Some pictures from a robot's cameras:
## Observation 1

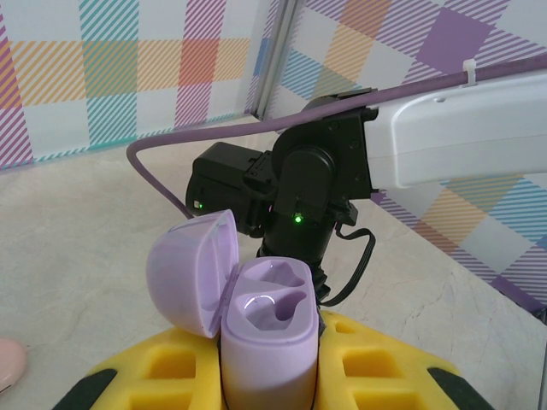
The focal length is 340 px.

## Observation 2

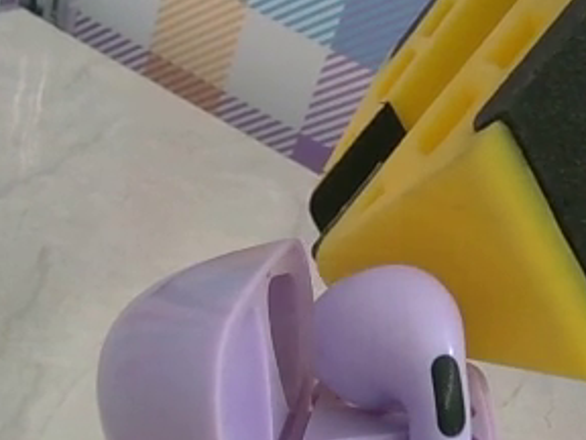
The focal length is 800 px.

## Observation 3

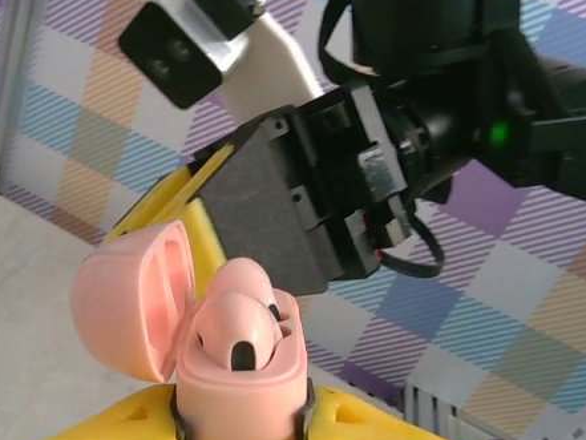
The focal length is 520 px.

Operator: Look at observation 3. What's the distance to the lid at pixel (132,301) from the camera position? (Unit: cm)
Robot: 7.7
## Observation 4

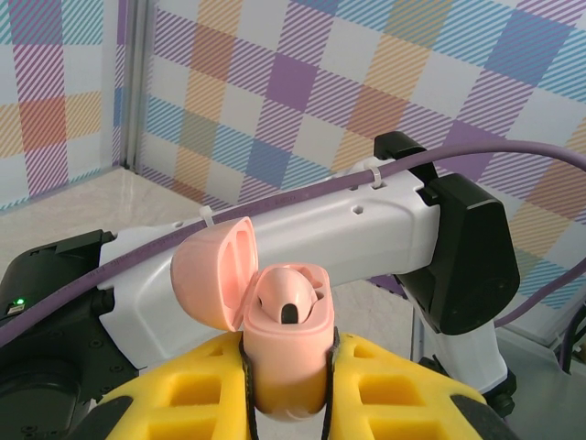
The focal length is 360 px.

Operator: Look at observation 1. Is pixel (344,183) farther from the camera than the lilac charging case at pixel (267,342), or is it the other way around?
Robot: pixel (344,183)
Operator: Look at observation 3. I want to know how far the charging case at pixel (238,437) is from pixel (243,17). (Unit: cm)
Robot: 15.5
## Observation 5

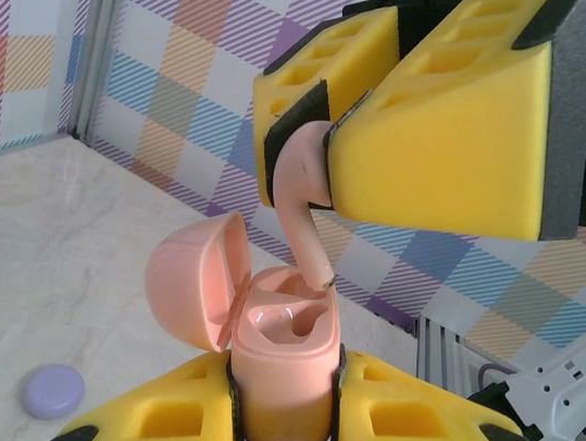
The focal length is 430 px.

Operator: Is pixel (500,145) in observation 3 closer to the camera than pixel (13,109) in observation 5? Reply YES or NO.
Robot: YES
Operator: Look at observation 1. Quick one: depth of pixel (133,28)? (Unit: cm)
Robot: 51.7
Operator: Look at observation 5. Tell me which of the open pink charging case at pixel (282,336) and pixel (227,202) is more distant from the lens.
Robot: pixel (227,202)
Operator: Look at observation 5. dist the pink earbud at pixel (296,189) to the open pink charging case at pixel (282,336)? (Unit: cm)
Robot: 2.8
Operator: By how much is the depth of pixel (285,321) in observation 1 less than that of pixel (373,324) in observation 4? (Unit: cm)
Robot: 55.7
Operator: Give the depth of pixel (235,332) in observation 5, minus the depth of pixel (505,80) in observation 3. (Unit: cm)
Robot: -16.6
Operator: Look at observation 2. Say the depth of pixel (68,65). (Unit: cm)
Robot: 71.1
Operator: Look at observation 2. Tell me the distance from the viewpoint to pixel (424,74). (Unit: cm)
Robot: 12.3
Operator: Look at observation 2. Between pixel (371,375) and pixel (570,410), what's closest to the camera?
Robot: pixel (371,375)
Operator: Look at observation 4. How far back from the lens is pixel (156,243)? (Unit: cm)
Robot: 18.3
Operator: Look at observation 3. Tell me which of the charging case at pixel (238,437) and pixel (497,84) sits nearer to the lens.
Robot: charging case at pixel (238,437)
